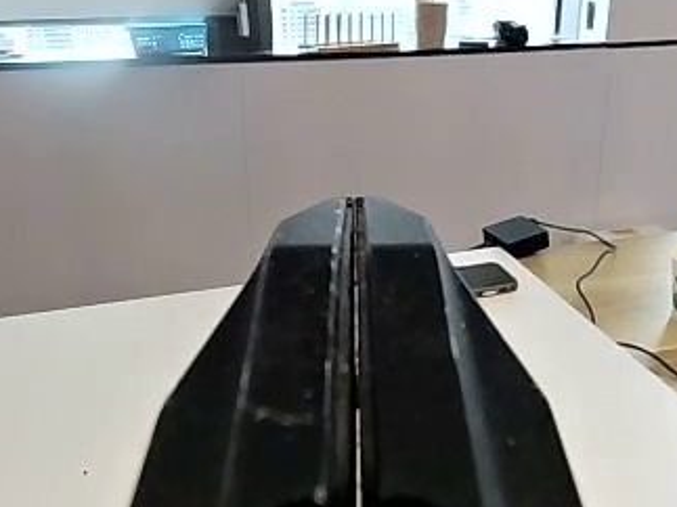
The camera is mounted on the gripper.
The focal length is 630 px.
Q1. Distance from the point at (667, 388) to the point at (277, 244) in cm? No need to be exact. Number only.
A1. 68

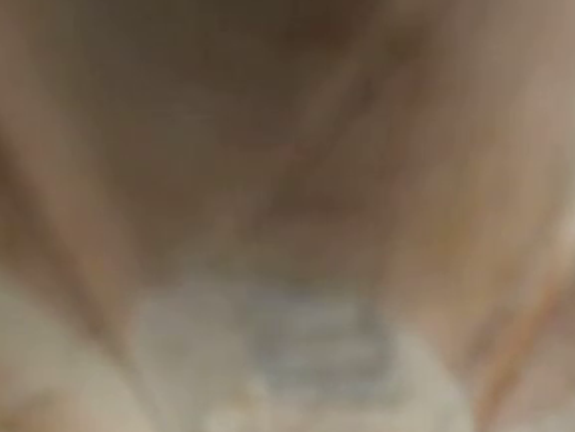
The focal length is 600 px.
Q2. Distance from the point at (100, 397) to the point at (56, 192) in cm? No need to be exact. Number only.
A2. 2

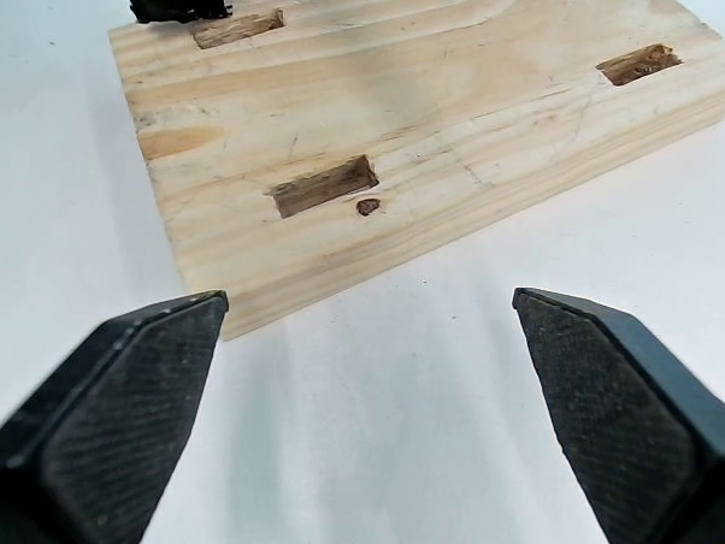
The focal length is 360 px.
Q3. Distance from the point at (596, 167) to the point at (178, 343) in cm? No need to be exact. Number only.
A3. 17

